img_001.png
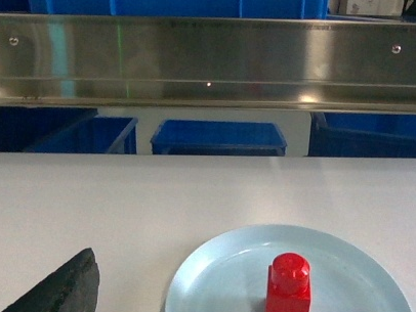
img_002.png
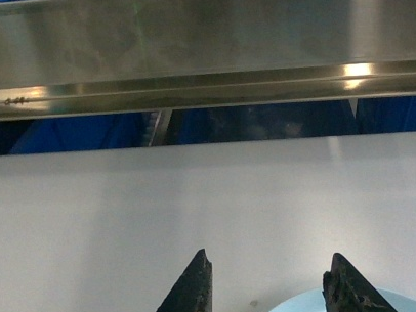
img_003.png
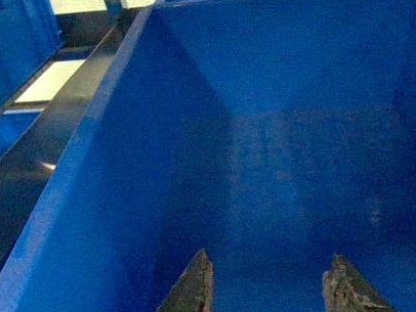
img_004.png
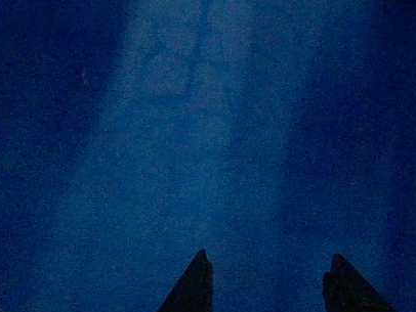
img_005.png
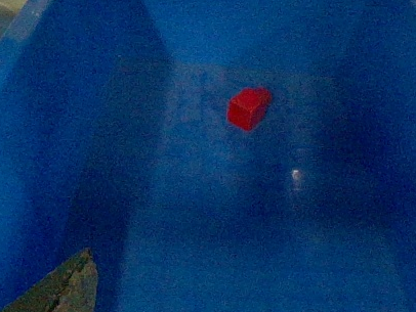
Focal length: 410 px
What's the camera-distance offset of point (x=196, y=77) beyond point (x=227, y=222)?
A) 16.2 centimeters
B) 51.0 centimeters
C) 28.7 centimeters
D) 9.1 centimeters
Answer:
A
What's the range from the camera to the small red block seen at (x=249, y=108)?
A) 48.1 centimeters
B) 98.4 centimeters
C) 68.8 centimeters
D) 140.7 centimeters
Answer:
A
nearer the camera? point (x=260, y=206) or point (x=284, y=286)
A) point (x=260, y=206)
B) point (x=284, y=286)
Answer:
B
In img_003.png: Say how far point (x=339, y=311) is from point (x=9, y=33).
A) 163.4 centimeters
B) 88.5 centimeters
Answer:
B
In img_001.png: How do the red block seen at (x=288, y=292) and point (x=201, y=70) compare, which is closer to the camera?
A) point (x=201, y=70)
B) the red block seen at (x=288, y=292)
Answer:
B
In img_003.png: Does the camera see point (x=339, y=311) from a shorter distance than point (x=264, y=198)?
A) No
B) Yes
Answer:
B
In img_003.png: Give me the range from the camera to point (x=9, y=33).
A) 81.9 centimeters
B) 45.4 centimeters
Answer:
A
